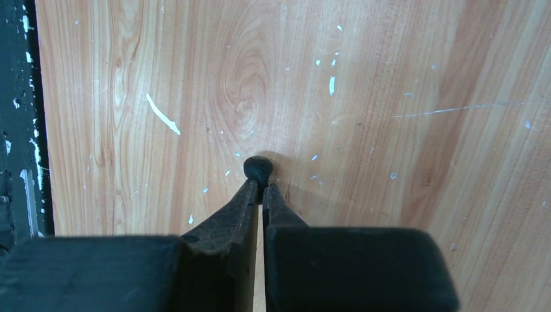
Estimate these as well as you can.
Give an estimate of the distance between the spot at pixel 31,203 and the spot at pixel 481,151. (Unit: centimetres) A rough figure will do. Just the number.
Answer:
34
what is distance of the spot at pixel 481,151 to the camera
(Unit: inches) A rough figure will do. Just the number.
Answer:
5
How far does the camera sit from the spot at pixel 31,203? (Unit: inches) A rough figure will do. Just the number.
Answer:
10
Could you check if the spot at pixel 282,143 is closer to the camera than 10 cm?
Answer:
no
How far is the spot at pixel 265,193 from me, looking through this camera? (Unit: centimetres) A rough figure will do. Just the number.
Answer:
13
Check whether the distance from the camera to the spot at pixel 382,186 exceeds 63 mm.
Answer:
yes
